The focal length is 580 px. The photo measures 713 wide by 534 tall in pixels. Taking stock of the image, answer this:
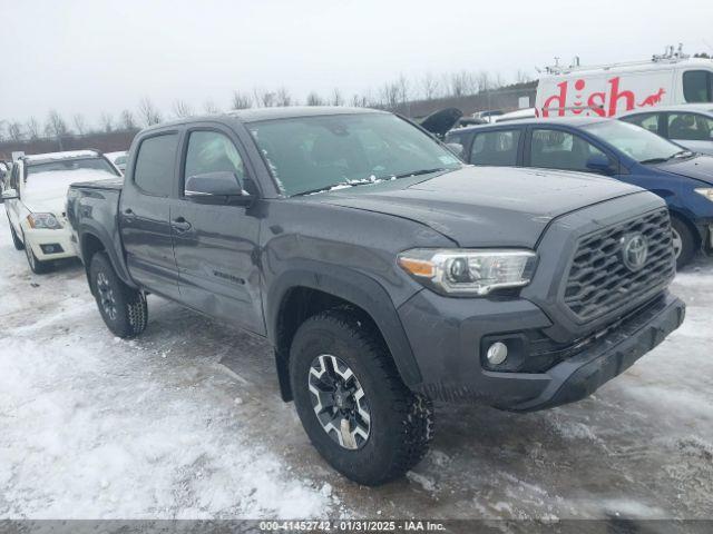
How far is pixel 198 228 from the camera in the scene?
377 centimetres

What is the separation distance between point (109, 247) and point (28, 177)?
5.51 metres

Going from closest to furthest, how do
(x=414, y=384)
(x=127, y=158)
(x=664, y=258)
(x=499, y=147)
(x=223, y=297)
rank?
(x=414, y=384) → (x=664, y=258) → (x=223, y=297) → (x=127, y=158) → (x=499, y=147)

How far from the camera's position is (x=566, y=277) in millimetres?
2367

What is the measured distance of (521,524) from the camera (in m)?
2.62

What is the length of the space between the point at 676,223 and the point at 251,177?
4.56 meters

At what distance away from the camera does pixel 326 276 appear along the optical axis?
2760 mm

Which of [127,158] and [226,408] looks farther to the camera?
[127,158]

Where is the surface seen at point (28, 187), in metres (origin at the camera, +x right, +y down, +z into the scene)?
(-5.09, -1.24, 9.04)

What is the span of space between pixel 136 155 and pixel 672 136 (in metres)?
7.54

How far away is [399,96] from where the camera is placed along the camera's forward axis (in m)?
43.5

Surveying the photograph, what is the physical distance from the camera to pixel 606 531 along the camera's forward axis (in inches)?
101

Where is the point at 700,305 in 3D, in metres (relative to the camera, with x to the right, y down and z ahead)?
(2.97, 0.33, 5.03)

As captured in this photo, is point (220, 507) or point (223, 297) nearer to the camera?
point (220, 507)

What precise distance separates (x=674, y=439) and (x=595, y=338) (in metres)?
1.04

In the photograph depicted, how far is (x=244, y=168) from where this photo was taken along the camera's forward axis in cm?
345

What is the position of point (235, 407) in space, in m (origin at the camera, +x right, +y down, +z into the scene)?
(-0.82, 0.95, 3.94)

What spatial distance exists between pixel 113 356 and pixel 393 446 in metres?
3.33

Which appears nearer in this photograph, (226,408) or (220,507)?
(220,507)

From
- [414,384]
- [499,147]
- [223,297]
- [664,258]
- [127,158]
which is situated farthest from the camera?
[499,147]

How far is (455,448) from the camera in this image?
10.7 ft

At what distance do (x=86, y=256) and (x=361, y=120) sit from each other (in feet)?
10.6

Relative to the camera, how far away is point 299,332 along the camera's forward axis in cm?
302
